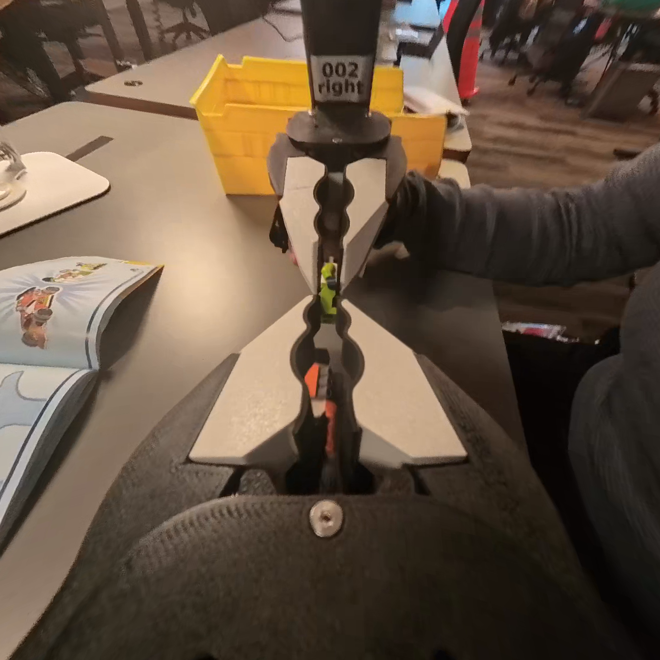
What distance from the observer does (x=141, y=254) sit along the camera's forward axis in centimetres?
29.5

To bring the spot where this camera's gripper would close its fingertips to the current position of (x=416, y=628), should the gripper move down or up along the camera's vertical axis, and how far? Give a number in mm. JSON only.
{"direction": "down", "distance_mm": 57}

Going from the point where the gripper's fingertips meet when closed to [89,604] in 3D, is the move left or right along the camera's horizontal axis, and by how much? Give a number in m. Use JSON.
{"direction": "left", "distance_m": 0.037}

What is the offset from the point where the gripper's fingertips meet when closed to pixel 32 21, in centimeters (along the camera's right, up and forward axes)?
(-175.5, 180.3, 148.0)

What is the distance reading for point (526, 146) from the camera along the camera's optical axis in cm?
237.9

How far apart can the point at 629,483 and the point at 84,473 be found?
389 millimetres

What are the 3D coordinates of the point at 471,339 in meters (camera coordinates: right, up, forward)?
(0.132, -0.009, 0.259)

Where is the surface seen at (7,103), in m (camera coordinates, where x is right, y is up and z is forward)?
(-2.380, 1.668, 2.041)

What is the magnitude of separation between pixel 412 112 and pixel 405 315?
55.0 cm

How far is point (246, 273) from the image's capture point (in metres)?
0.289

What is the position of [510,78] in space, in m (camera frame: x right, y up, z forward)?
(2.402, 3.337, 3.675)

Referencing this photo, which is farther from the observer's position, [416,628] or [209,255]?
[209,255]

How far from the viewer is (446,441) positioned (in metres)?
0.068

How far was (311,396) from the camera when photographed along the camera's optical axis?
18.9 centimetres

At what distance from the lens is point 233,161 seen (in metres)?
0.338

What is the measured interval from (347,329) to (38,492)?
0.216 meters

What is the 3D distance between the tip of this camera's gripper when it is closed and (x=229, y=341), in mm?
126

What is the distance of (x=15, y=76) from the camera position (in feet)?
6.658

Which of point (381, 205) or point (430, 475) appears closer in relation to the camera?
point (430, 475)

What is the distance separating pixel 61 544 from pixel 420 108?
775mm

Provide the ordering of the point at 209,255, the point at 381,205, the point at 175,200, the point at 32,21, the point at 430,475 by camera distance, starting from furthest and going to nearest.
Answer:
the point at 32,21, the point at 175,200, the point at 209,255, the point at 381,205, the point at 430,475

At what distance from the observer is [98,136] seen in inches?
17.74

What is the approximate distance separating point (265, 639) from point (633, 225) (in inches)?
15.98

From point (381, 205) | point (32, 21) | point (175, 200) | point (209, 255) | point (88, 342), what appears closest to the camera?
point (381, 205)

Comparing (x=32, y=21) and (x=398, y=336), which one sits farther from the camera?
(x=32, y=21)

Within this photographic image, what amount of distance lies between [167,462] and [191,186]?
420 millimetres

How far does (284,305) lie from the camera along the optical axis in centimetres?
26.8
